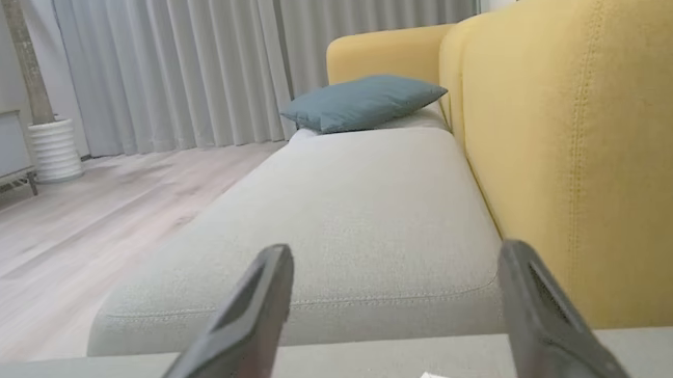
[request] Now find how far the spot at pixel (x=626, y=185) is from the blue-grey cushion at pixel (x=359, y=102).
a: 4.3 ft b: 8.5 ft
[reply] a: 4.3 ft
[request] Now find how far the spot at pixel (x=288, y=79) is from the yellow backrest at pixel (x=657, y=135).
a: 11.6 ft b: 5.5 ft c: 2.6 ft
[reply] a: 11.6 ft
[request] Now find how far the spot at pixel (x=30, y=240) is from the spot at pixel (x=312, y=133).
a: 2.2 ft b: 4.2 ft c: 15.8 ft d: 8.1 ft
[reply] b: 4.2 ft
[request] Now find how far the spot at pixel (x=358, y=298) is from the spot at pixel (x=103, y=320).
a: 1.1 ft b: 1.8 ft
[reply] a: 1.1 ft
